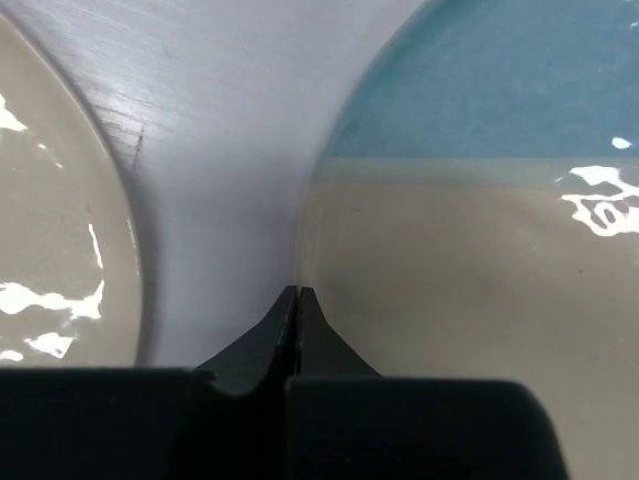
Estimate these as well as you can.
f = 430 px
point x=60, y=193 → point x=113, y=323 length (inches)	1.7
point x=113, y=323 observed depth (inches)	5.3
lens-to-point x=205, y=246 distance (inches)	5.6
distance camera to point x=604, y=174 (inches)	6.1
point x=60, y=193 depth estimate (inches)	4.8
point x=478, y=214 depth (inches)	6.0
